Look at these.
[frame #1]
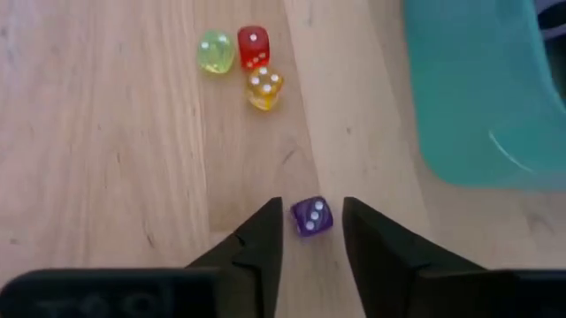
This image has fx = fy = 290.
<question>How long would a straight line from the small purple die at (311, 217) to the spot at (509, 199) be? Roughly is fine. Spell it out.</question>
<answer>ten centimetres</answer>
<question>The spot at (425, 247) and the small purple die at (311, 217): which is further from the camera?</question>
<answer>the small purple die at (311, 217)</answer>
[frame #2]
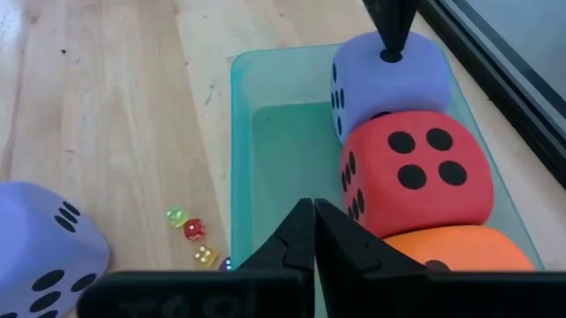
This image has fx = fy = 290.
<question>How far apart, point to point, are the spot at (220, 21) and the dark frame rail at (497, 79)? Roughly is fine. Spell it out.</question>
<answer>thirty-three centimetres</answer>
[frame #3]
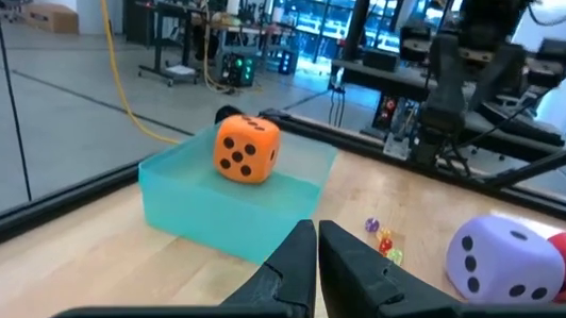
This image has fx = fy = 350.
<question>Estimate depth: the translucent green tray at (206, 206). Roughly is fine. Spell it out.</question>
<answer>thirty-four centimetres</answer>
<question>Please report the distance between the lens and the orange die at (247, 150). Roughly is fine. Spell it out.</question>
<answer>forty-nine centimetres</answer>
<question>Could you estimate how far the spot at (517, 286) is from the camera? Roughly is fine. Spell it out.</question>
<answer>thirty-two centimetres</answer>
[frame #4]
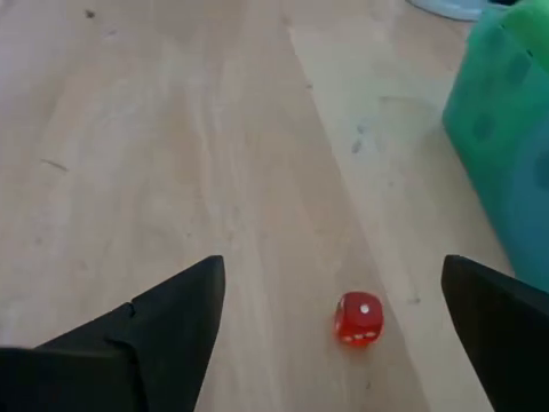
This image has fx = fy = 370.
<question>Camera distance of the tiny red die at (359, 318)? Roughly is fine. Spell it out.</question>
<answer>twelve centimetres</answer>
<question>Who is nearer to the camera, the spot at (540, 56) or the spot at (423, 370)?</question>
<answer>the spot at (423, 370)</answer>
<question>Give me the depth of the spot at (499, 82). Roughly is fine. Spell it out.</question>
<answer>eighteen centimetres</answer>
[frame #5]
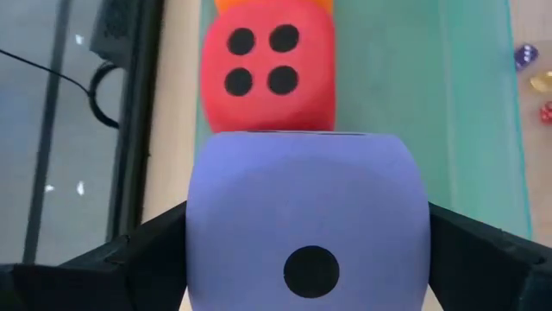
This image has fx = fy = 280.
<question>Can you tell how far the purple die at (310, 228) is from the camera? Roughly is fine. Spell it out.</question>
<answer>seven centimetres</answer>
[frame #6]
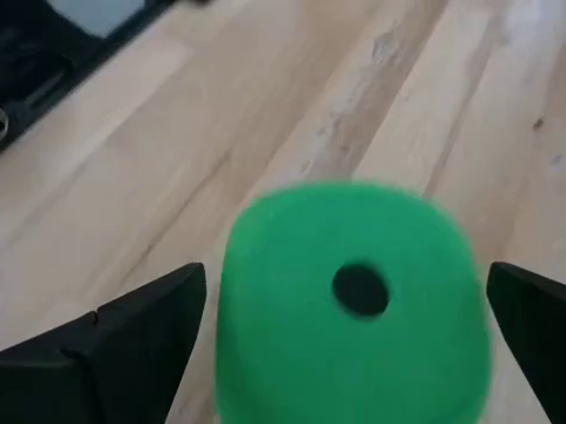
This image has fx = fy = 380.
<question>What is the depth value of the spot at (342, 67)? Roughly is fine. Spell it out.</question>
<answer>twenty-six centimetres</answer>
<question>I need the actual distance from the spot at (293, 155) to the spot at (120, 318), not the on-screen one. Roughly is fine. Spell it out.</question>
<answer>seventeen centimetres</answer>
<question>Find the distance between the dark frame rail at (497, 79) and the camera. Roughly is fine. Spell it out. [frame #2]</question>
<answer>thirty centimetres</answer>
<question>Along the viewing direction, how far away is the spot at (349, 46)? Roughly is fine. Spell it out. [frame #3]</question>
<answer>one hundred eighteen centimetres</answer>
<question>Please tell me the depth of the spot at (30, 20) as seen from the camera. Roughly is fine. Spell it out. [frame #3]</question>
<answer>five hundred twenty-three centimetres</answer>
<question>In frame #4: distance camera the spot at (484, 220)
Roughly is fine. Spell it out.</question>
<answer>nineteen centimetres</answer>
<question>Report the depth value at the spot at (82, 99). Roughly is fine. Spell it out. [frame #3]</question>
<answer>three hundred twenty-three centimetres</answer>
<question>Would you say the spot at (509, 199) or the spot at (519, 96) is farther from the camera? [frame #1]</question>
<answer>the spot at (509, 199)</answer>
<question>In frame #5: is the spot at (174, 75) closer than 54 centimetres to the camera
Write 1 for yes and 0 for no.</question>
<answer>1</answer>
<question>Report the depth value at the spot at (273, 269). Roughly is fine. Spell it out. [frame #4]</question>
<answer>fifteen centimetres</answer>
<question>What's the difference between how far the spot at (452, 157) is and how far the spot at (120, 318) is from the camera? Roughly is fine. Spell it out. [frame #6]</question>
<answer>fifteen centimetres</answer>
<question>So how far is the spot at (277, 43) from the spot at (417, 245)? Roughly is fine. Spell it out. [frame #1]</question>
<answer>twelve centimetres</answer>
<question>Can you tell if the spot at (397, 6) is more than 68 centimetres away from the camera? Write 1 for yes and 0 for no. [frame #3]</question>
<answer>1</answer>
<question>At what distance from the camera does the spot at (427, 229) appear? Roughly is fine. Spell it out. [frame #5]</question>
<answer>eight centimetres</answer>
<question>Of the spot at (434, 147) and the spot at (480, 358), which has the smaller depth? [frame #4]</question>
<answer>the spot at (480, 358)</answer>
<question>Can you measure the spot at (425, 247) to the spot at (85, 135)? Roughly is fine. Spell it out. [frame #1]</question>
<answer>thirteen centimetres</answer>
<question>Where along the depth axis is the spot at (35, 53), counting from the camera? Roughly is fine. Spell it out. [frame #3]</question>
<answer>four hundred thirty-two centimetres</answer>
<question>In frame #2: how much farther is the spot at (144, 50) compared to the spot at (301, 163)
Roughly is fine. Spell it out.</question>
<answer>eight centimetres</answer>
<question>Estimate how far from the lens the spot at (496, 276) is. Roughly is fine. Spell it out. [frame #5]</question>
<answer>seven centimetres</answer>
